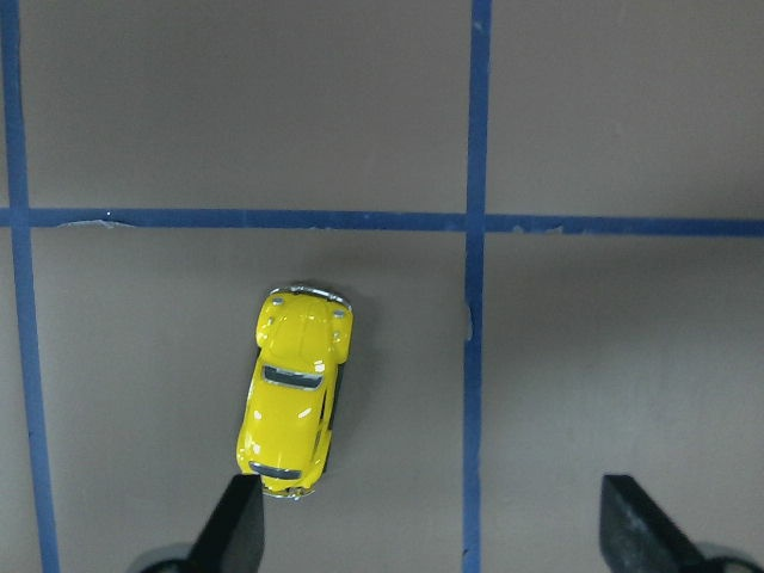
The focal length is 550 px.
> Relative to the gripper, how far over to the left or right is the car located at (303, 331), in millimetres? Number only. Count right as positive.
-52
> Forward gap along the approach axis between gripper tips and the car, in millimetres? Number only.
109
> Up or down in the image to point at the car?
up
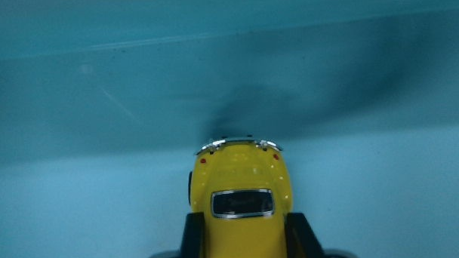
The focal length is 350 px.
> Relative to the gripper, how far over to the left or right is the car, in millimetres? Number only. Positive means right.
-3
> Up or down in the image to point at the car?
up
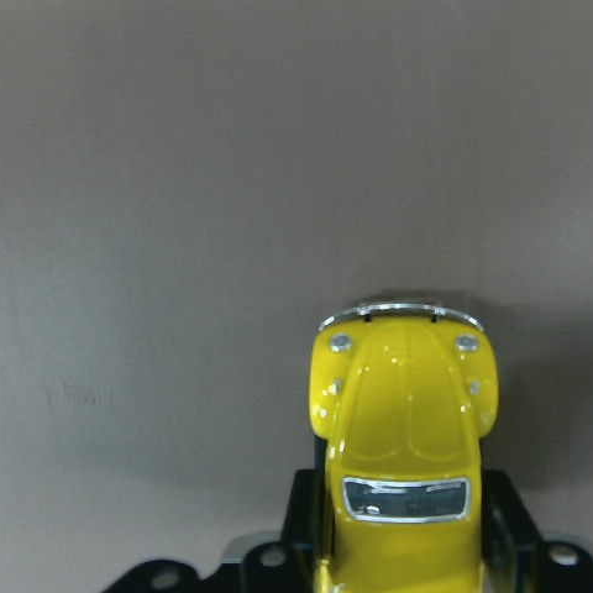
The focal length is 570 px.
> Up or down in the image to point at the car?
up
